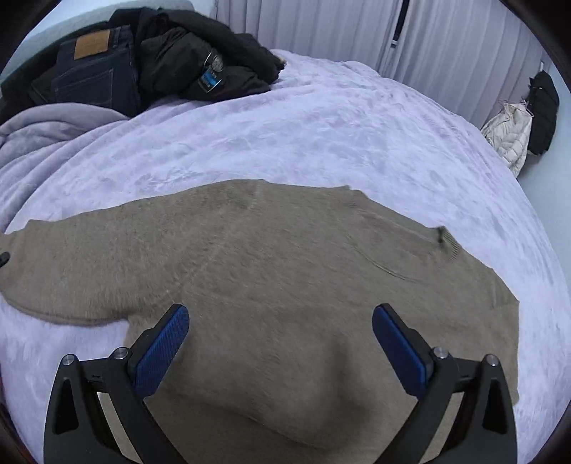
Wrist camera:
Q: Point to a pale lilac fleece blanket.
A: column 321, row 136
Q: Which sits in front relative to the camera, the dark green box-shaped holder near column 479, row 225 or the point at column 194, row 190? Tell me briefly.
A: I can't see the dark green box-shaped holder here.
Q: how far away is the olive-brown knit sweater near column 271, row 271 from the camera in this shot
(Unit: centimetres) Use a full sentence.
A: Along the camera's viewing axis, the olive-brown knit sweater near column 271, row 271 is 16.5 cm out.
